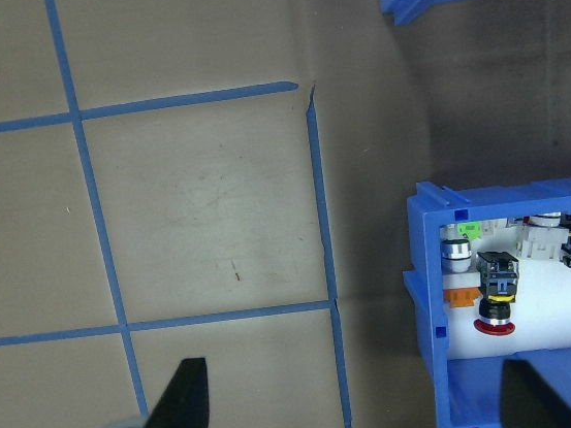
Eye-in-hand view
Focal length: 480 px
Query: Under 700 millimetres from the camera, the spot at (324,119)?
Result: yes
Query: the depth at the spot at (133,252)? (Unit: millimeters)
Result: roughly 526 millimetres
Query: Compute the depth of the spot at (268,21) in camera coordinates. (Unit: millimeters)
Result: roughly 464 millimetres
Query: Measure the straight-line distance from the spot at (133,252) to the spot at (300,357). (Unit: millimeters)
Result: roughly 220 millimetres
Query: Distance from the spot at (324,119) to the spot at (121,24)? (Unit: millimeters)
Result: roughly 219 millimetres
